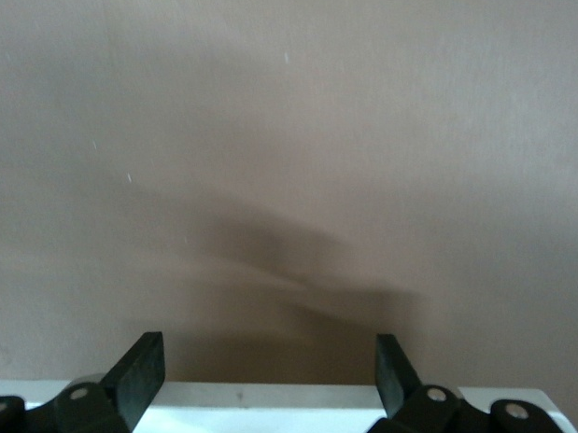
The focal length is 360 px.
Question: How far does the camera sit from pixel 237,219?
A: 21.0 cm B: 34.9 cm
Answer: A: 21.0 cm

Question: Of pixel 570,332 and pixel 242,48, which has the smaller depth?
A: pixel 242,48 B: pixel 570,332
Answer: A: pixel 242,48

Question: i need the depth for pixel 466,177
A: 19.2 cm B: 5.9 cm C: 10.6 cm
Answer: A: 19.2 cm

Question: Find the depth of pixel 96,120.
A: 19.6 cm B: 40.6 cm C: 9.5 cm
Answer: A: 19.6 cm

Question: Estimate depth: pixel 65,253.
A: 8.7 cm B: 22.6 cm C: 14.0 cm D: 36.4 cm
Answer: B: 22.6 cm

